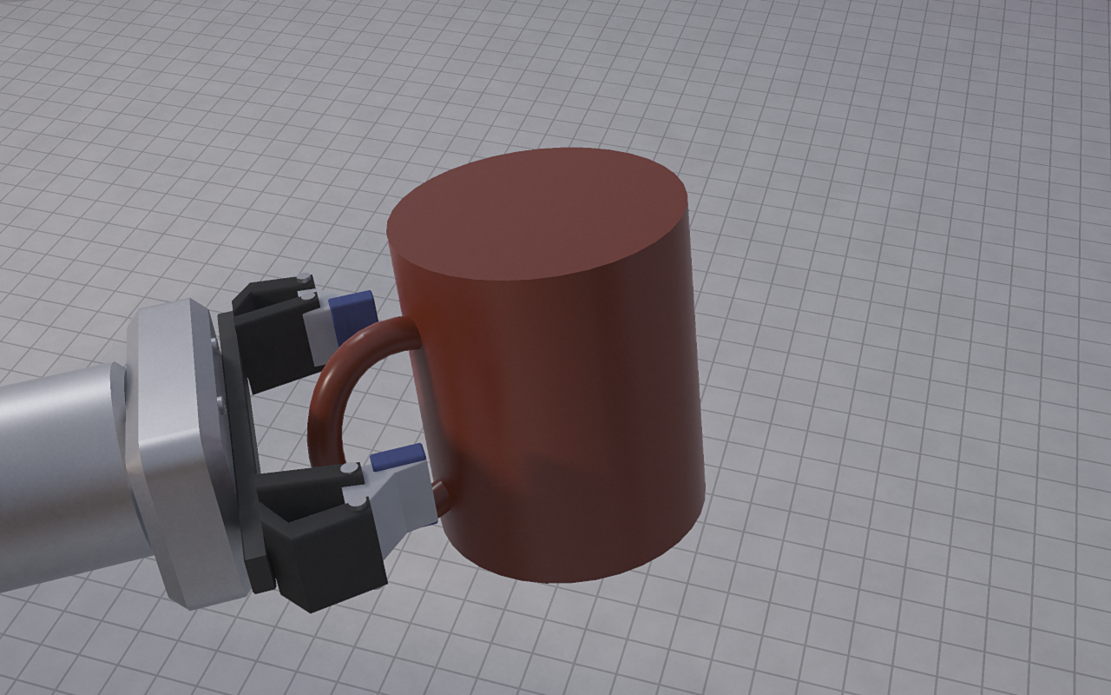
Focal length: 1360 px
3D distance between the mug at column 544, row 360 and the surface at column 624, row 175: 2.7 in
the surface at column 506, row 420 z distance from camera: 14.7 in
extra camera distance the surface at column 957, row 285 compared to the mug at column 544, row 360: 66.4 in
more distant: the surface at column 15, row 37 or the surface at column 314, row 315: The surface at column 15, row 37
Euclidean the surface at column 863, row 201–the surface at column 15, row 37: 63.9 in
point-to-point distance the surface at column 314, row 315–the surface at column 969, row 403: 61.6 in
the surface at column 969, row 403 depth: 73.1 in
